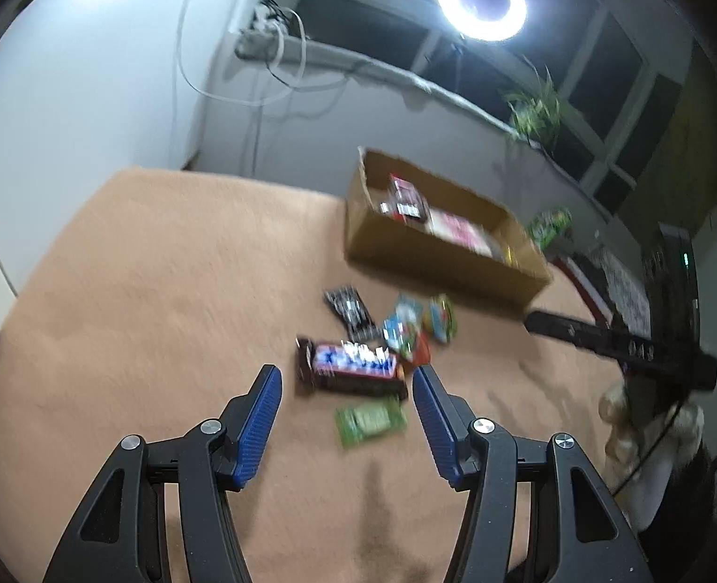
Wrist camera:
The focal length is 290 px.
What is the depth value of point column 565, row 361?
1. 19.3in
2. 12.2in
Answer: 2
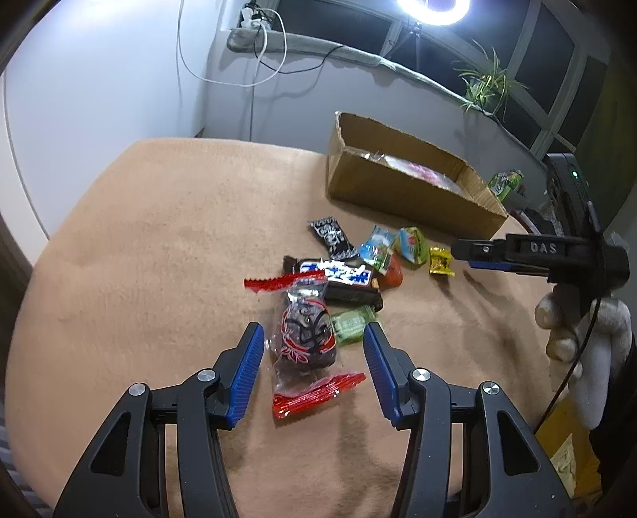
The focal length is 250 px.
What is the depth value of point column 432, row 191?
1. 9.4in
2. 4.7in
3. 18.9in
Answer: 1
